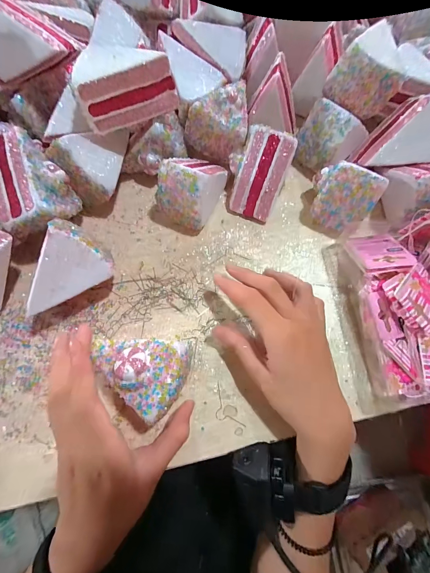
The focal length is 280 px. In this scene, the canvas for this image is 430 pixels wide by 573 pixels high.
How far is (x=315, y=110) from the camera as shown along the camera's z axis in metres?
0.30

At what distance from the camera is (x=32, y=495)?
0.23 m

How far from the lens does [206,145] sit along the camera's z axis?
12.78 inches

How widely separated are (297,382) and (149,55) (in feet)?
0.99

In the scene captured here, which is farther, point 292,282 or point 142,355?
point 292,282

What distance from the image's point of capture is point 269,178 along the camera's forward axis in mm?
296

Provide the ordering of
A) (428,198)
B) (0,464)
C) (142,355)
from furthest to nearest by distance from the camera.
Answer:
(428,198) > (0,464) > (142,355)

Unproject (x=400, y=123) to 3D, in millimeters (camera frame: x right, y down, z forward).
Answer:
(195, -172, 295)

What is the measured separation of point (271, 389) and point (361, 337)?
11.3cm

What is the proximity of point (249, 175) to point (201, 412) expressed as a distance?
0.24 meters

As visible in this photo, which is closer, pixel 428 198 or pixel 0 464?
pixel 0 464

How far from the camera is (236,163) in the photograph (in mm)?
306

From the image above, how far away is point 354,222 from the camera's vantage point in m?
0.29

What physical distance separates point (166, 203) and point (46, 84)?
0.621 feet

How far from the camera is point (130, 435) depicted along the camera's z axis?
25.1 cm

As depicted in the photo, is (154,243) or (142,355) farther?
(154,243)

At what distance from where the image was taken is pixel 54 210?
258 mm

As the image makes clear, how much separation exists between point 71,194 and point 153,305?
142mm

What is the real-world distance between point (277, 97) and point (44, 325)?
0.33 metres

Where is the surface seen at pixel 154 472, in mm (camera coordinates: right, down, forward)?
(-47, 144, 217)

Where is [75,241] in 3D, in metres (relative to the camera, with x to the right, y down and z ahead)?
(-0.120, -0.039, 0.240)

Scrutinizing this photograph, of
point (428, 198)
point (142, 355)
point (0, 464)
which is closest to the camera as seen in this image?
point (142, 355)

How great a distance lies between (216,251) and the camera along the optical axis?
30.9cm
